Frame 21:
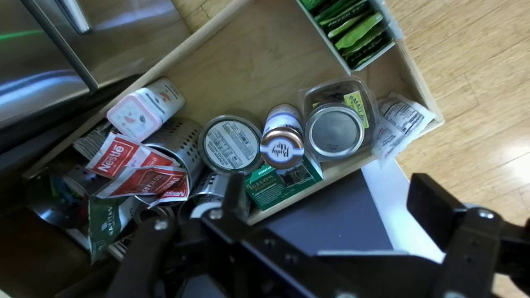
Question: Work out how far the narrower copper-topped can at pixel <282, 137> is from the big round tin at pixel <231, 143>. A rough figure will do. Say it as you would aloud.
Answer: Five inches.

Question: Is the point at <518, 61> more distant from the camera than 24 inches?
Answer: Yes.

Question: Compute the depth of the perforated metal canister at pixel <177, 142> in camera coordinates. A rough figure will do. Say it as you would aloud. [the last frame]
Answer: Twenty inches.

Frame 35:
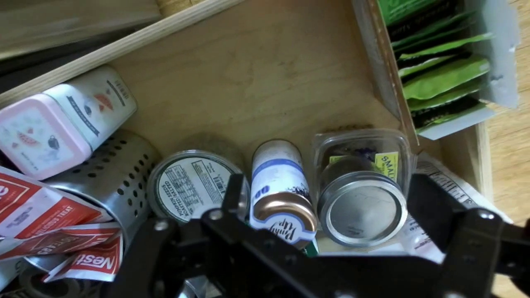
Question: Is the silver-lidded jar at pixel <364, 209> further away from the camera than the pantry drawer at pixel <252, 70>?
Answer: No.

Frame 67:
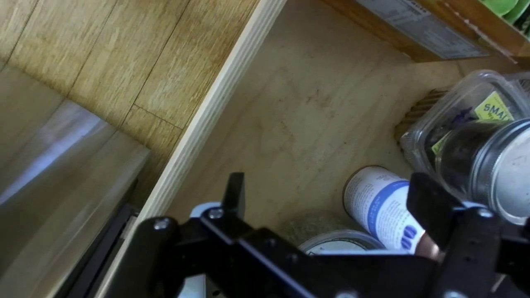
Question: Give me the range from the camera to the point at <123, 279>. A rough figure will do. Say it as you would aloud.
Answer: Three inches.

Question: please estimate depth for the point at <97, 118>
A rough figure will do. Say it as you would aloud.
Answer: Thirty-one inches.

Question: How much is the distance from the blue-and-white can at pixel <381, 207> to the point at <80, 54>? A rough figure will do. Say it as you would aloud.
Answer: Thirty-one inches.

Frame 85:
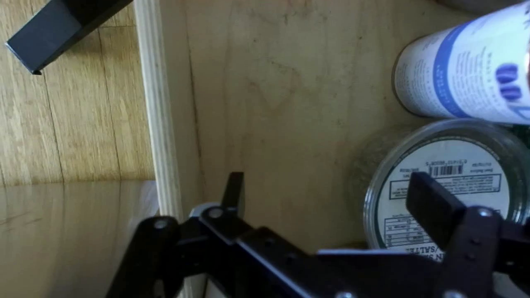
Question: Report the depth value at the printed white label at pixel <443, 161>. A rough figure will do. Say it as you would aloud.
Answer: Eight inches.

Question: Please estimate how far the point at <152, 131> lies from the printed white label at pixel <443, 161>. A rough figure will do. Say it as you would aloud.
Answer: Seven inches.

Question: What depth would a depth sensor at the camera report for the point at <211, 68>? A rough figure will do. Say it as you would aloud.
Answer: Nine inches.

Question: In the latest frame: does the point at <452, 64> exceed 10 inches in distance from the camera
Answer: No.

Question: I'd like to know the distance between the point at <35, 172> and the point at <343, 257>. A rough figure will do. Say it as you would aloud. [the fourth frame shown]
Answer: Thirty-six inches.

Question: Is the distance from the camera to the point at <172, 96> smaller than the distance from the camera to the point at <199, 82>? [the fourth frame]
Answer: Yes.

